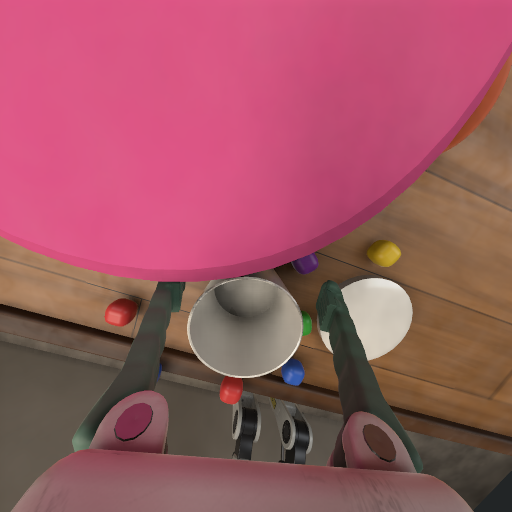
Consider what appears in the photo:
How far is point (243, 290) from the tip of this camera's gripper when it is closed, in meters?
0.053

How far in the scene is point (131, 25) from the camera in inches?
3.06

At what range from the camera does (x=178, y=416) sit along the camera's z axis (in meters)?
1.057

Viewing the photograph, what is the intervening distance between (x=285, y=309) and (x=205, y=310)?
8.2 cm

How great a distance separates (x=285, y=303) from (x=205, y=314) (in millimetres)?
82

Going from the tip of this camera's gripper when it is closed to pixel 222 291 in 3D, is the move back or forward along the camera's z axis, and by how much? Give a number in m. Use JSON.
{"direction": "forward", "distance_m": 0.048}

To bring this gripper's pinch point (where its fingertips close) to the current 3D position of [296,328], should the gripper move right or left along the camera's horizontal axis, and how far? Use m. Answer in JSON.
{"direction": "right", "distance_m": 0.037}

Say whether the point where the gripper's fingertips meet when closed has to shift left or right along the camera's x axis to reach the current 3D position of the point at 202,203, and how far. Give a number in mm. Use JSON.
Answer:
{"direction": "left", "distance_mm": 26}

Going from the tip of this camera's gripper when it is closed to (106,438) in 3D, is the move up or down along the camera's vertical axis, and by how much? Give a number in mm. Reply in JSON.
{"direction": "down", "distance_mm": 22}

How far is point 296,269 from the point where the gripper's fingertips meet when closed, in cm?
6.0

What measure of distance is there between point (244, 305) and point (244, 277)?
4.17 inches

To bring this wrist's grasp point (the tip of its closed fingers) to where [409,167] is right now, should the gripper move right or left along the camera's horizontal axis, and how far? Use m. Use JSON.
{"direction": "right", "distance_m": 0.084}

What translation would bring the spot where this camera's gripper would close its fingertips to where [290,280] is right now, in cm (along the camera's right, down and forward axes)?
(4.6, 0.4, 5.9)

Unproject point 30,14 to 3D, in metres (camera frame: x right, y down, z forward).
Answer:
(-0.093, -0.099, 0.075)

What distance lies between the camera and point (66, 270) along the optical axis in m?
0.216

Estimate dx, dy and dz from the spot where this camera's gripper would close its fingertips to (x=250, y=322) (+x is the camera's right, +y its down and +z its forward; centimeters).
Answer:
(-0.5, 5.4, 4.8)

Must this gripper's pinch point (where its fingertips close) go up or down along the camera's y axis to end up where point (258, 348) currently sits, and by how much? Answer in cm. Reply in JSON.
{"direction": "down", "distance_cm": 6.6}

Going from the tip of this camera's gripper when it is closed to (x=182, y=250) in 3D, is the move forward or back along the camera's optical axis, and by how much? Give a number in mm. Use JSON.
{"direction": "back", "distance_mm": 73}

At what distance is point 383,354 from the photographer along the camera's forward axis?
25.4 cm

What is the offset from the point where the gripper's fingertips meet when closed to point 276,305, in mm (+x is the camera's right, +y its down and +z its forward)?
(27, 32, 44)
